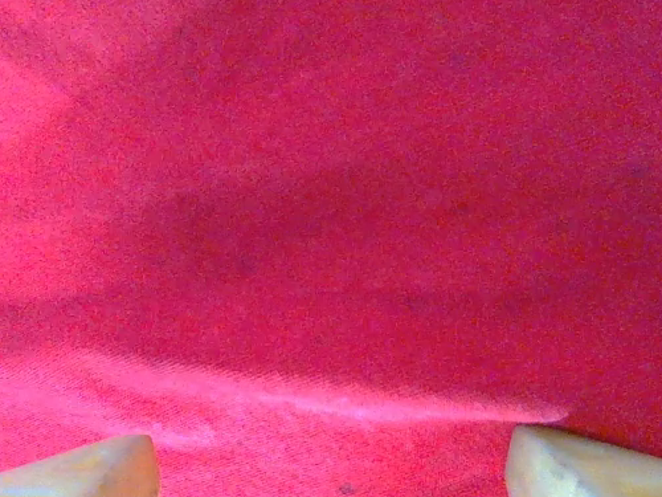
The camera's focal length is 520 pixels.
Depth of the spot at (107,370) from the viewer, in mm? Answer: 112
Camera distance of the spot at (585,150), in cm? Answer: 8.5
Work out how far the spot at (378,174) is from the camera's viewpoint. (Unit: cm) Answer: 9.4
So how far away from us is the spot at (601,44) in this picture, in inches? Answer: 3.3
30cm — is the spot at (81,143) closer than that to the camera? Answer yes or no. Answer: Yes.
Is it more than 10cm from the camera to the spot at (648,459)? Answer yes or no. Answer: No.
